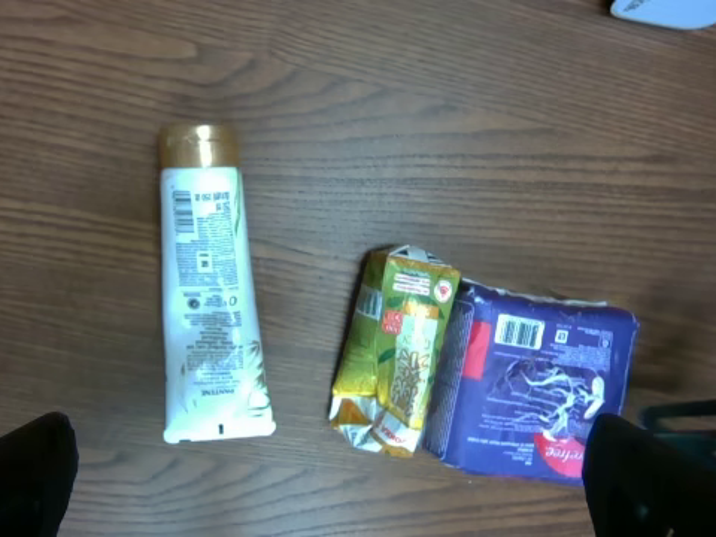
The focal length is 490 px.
(1) If you had to point to where the white tube is, would you point right or left of centre?
Solution: left
(2) Suppose someone pokes the purple packet near [536, 351] so it slides right in the picture; does it go toward the centre or away from the centre of the frame?
Solution: away from the centre
(3) Looking through the camera, which side of the white tube does the purple packet near [536, 351] not sit on, left or right?
Solution: left
